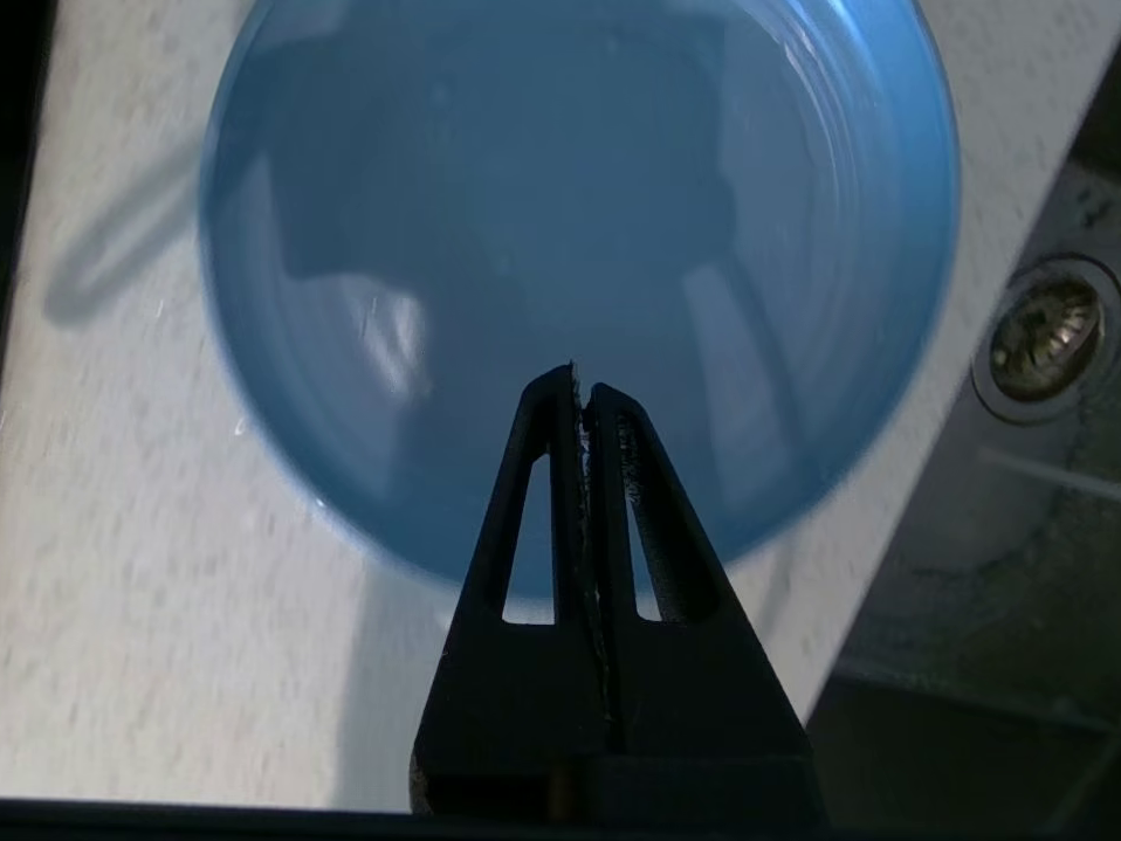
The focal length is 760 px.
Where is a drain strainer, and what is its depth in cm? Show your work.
Position in the image: (1047, 353)
Edges: (1017, 421), (1090, 259)
Span in the image = sqrt((1090 - 1017)^2 + (421 - 259)^2) = 178 px
True span ≈ 11.7 cm
Distance = focal length * true span / span in the image = 760 * 11.7 / 178 = 50.0 cm
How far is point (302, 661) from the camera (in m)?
0.245
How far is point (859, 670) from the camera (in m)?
0.551
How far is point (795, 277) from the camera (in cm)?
23.6
